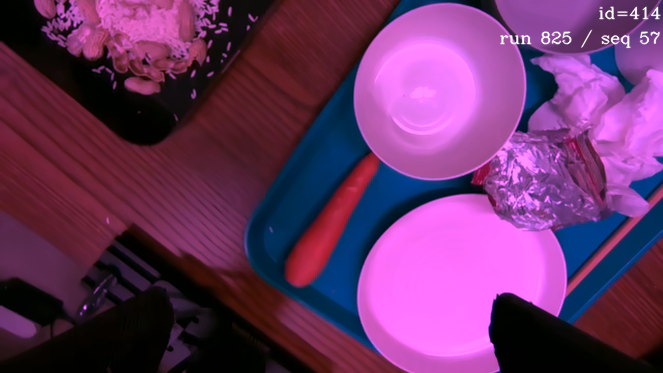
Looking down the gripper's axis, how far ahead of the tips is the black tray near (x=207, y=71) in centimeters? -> 21.2 cm
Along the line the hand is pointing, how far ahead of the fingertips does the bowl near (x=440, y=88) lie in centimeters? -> 21.0 cm
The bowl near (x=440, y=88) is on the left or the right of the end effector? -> Right
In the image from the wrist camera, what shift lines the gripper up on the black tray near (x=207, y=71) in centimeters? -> 10.0 cm to the left; 3.7 cm up
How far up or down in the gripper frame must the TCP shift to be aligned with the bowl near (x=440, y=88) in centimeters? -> 2.4 cm up
